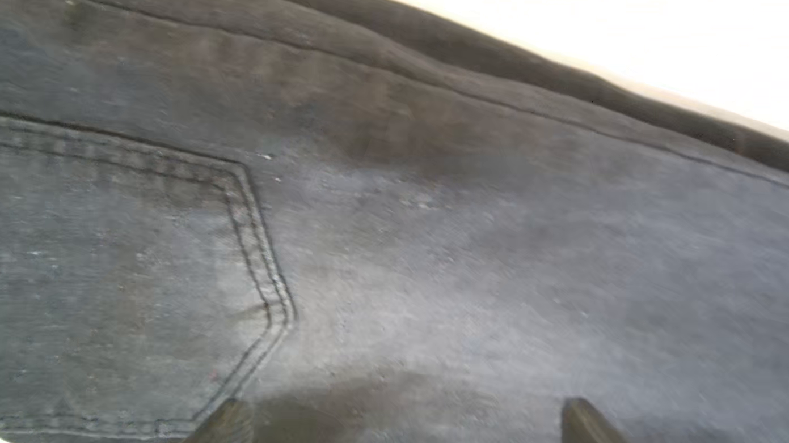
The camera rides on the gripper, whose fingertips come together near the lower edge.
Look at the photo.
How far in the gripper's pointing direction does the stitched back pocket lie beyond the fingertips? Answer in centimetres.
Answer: ~5.0 centimetres.
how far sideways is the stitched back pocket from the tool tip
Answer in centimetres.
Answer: Left 11.8 centimetres.
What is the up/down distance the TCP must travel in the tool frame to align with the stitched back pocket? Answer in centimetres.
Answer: Up 0.5 centimetres.
